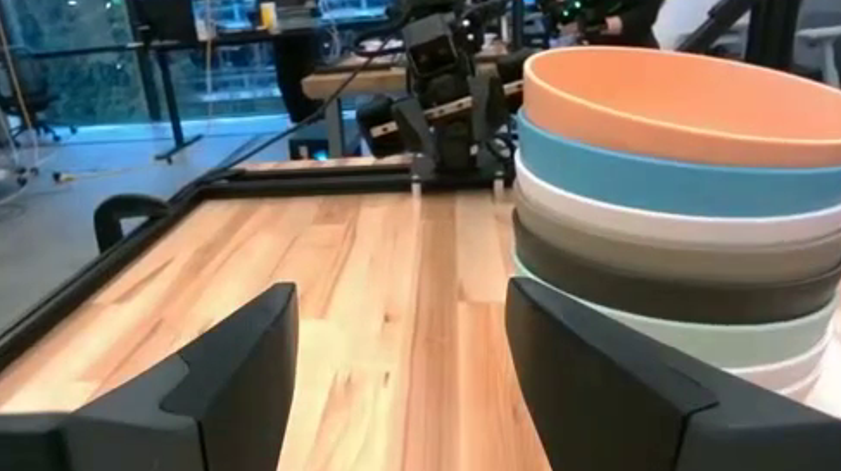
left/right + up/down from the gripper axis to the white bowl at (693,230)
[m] 0.124 meters to the right / 0.026 meters down.
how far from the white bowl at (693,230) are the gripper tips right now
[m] Around 0.163 meters.
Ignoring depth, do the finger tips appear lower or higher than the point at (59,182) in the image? Lower.
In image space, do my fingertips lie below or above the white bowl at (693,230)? Below.
